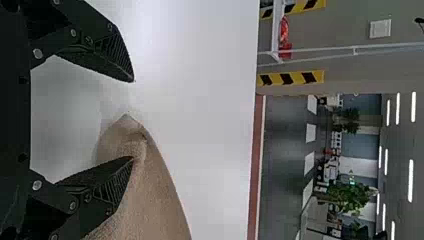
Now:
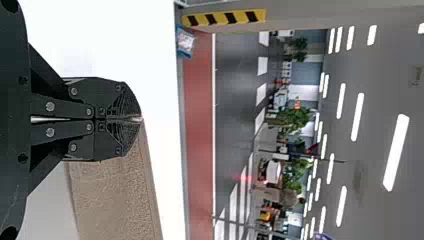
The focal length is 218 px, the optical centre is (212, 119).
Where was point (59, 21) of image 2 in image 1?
[159, 11]
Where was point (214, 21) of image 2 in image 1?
[269, 81]
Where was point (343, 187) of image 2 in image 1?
out of view
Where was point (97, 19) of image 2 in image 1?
[193, 22]
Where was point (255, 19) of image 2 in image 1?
[313, 80]
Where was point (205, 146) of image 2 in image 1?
hidden
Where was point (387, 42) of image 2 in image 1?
out of view
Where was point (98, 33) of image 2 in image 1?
[191, 37]
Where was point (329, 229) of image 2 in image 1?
out of view
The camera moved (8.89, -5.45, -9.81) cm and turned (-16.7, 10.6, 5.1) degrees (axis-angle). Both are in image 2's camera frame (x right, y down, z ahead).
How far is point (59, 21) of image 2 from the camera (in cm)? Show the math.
In image 1: (159, 11)
Lens distortion: small
Corrected for the turn = (159, 11) rotated by (16.7, -10.6, -5.1) degrees = (79, -90)
Parallax in y = -90 - 21 = -111 px
Pixels from centre = -90 - 119 = -209 px
Depth = (focal length * move down - pixels from centre * move ahead) / parallax = (218 * (-5.45) - (-209) * (-9.81)) / (-111) = (-1188.1 - 2050.29) / (-111) = -3238.39 / (-111) = 29.2 cm
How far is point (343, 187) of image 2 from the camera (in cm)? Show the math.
In image 1: out of view, so can't triangulate
Depth by eye: about 625.6 cm
